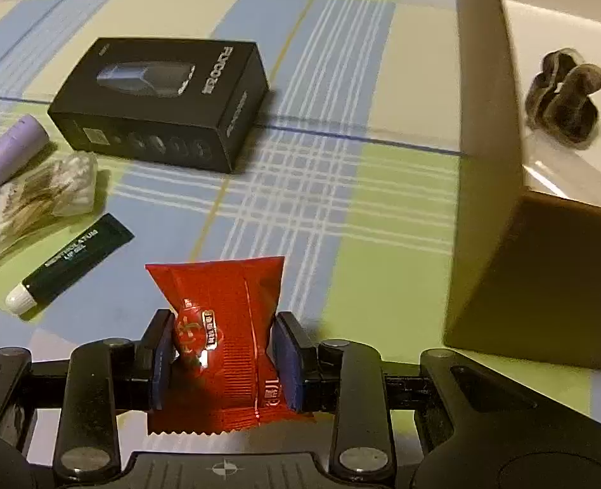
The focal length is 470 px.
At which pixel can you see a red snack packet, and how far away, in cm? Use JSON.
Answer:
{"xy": [222, 328], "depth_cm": 13.4}

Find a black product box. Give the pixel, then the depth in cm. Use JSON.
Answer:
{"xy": [162, 103], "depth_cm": 26.7}

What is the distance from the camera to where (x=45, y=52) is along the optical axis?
0.382 meters

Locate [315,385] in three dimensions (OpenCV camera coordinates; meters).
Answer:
(0.004, 0.030, 0.100)

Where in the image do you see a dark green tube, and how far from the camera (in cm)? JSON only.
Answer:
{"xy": [73, 265], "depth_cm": 24.7}

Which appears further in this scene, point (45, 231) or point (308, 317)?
point (45, 231)

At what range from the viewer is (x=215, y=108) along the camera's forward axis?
26.1cm

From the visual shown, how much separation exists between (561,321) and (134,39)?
1.027ft

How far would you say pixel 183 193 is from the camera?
28.3 cm

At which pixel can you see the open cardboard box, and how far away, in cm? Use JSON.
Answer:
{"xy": [542, 278], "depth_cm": 15.2}

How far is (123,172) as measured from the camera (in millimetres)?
294

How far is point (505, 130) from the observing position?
0.154 metres

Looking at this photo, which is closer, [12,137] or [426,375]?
[426,375]

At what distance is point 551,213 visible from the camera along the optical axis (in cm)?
12.5

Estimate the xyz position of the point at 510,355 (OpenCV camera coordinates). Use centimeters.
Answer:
(10.5, 5.5, 21.4)

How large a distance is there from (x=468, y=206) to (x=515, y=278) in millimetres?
73

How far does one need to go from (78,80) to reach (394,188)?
8.62 inches

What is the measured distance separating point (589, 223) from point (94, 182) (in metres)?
0.264

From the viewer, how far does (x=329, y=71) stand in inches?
13.24

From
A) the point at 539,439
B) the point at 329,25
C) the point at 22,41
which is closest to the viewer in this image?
the point at 539,439

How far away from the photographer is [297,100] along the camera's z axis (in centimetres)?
32.1
